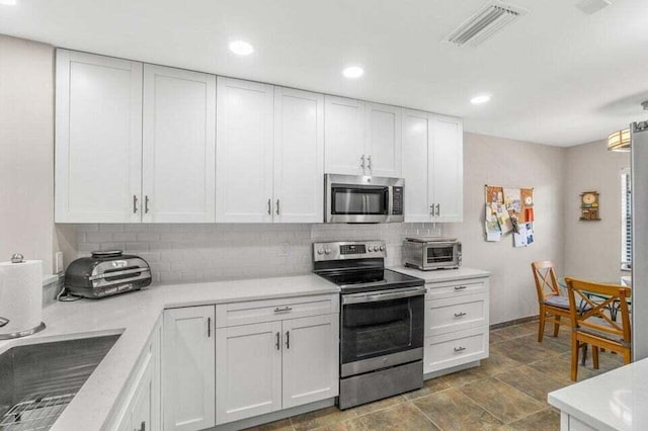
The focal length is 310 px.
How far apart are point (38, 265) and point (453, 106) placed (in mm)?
3241

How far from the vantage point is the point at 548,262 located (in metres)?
3.95

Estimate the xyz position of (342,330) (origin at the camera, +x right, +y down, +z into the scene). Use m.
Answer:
(0.14, 0.86, 2.34)

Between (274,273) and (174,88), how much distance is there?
1.66 meters

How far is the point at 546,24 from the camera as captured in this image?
1.72 meters

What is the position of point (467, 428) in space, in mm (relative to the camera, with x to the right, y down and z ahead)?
(1010, 1503, 2201)

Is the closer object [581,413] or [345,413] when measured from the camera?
[581,413]

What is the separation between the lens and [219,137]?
234 cm

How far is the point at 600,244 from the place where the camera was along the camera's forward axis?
4.21 metres

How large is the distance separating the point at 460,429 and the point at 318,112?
2.62 meters

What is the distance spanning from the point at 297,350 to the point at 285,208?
1073mm

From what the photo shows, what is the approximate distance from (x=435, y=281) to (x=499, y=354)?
1.42 metres

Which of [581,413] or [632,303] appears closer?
[581,413]

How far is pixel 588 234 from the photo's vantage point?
14.3 feet

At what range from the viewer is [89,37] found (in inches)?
73.4

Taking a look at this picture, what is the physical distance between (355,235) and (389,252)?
445mm

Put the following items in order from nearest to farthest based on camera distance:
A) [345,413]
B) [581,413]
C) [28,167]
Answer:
1. [581,413]
2. [28,167]
3. [345,413]

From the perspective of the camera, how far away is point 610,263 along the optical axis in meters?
4.10

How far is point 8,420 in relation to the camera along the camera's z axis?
43.8 inches

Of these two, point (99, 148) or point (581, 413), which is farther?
point (99, 148)

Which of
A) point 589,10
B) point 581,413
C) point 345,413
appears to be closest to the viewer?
point 581,413

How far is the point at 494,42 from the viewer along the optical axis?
190 centimetres

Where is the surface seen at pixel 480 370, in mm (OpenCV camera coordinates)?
(1510, 1501, 3014)
